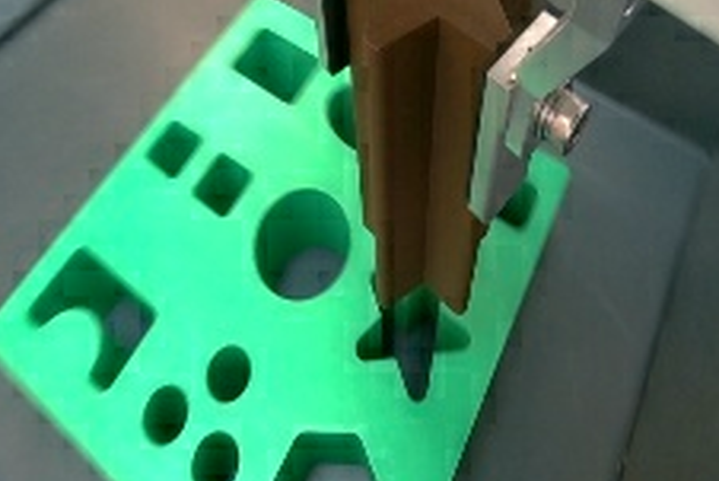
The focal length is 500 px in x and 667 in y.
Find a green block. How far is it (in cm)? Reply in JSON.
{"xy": [167, 336], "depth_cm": 24.8}
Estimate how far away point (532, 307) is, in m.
0.306
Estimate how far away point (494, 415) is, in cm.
27.9
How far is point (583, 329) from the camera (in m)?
0.300
